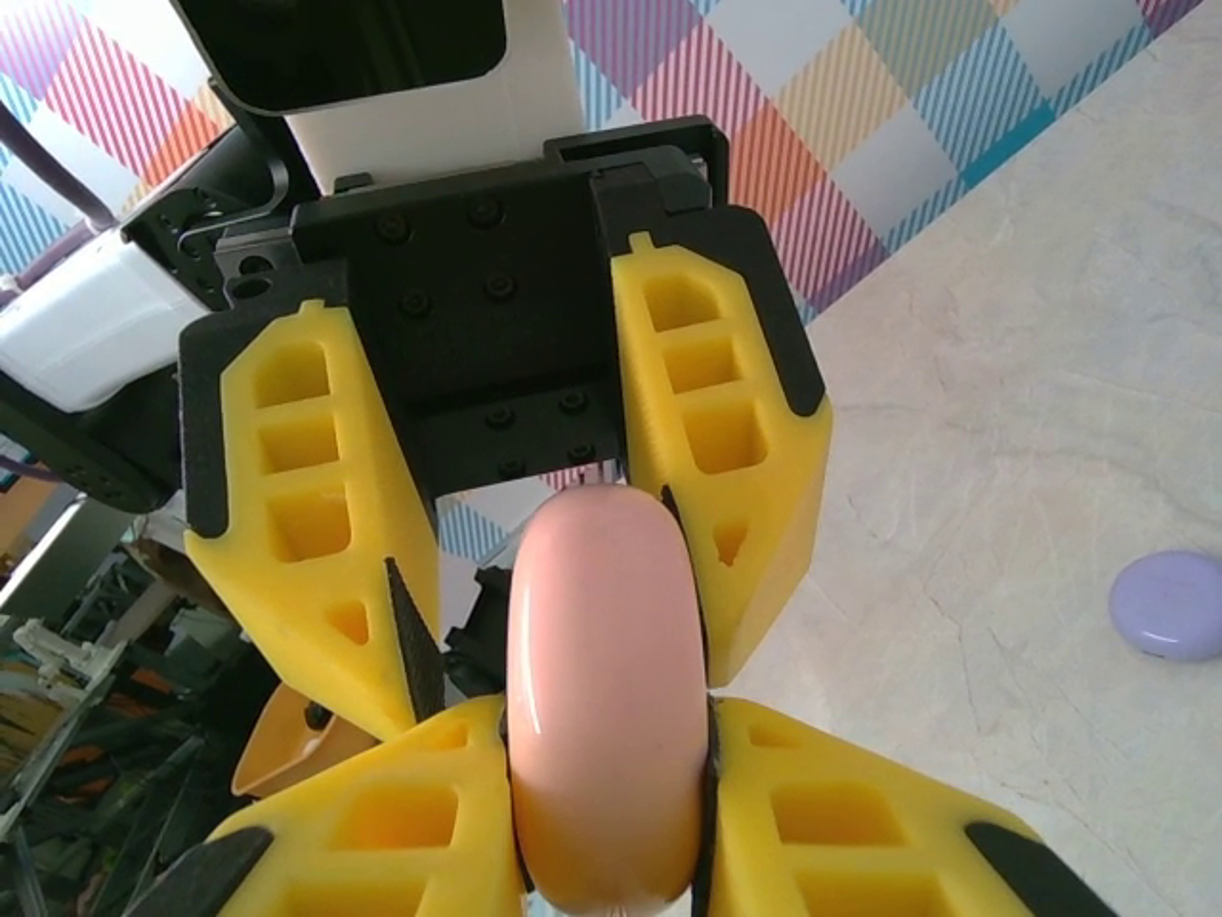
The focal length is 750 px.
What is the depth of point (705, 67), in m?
0.627
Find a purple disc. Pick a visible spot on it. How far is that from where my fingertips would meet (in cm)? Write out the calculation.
Where the fingertips would meet: at (614, 744), depth ≈ 9.3 cm
Purple disc: at (1165, 602), depth ≈ 31.7 cm
Ahead = object depth - fingertip depth = 31.7 - 9.3 = 22.4 cm
Right of the fingertips ≈ 23.9 cm
Down from the fingertips ≈ 2.5 cm
Distance = sqrt(ahead^2 + right^2 + down^2) = sqrt(22.4^2 + 23.9^2 + 2.5^2) = 32.9 cm
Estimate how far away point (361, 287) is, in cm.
13.2
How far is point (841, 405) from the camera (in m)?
0.589
